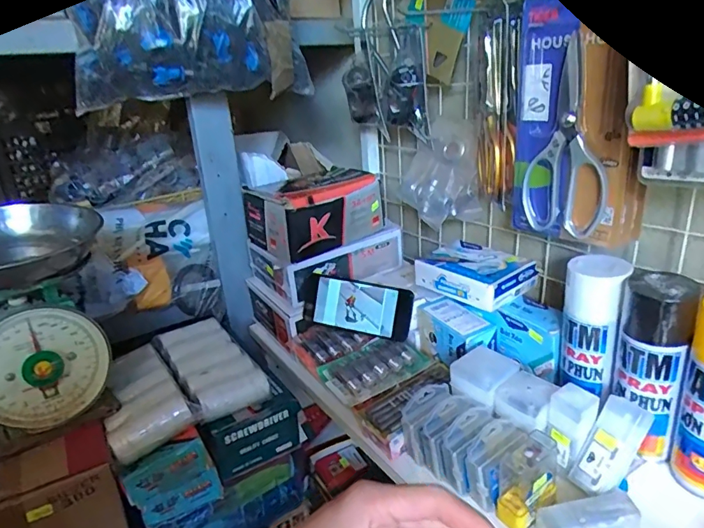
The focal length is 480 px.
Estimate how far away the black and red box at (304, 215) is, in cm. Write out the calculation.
Opposite edges: (246, 230), (382, 202)
Physical size across the view ≈ 22.3 cm
Size in the image = √((382 - 246)² + (230 - 202)²) = 139 px
Distance from the camera = focal length · physical size / size in the image = 480 · 22.3 / 139 = 77.0 cm
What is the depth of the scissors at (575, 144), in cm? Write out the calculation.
Opposite edges: (578, 32), (538, 232)
Physical size across the view ≈ 22.0 cm
Size in the image = √((578 - 538)² + (232 - 32)²) = 204 px
Distance from the camera = focal length · physical size / size in the image = 480 · 22.0 / 204 = 51.8 cm
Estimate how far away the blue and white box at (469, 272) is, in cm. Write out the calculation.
Opposite edges: (416, 259), (528, 291)
Physical size across the view ≈ 16.8 cm
Size in the image = √((528 - 416)² + (291 - 259)²) = 116 px
Distance from the camera = focal length · physical size / size in the image = 480 · 16.8 / 116 = 69.5 cm
